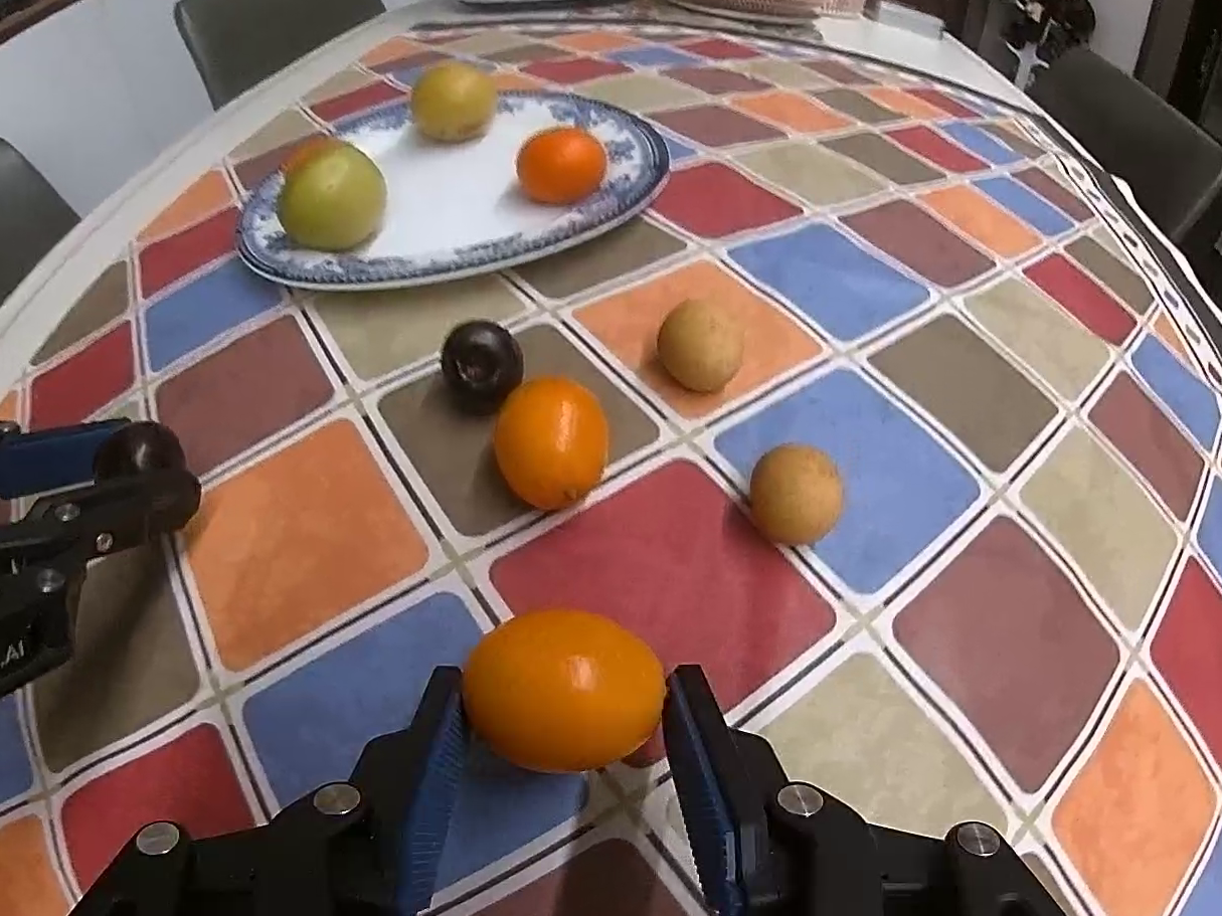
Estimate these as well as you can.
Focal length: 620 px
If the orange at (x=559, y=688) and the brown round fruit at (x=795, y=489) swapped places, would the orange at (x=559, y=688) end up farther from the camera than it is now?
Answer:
yes
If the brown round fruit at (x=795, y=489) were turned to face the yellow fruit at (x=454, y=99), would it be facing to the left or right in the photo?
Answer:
left
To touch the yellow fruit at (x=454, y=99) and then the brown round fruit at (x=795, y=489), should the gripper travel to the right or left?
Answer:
right
